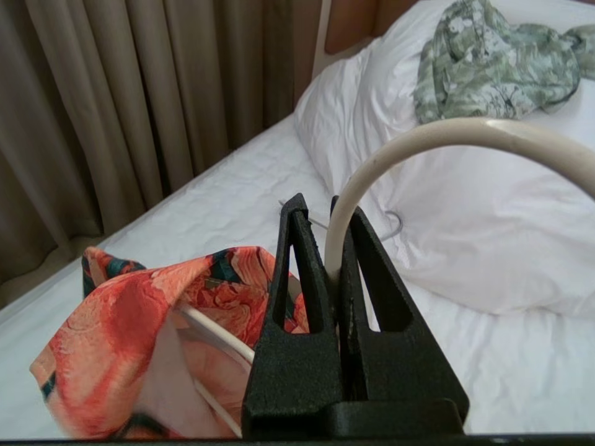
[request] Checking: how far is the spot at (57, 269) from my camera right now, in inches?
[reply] 62.6 inches.
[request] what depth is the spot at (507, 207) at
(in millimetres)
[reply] 799 millimetres.
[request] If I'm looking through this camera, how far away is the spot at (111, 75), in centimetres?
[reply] 141.8 centimetres.
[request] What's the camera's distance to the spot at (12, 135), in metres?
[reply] 1.336 metres.
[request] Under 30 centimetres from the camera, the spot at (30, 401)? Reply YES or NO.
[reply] NO.
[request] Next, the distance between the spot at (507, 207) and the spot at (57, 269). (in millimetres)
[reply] 1619 millimetres.
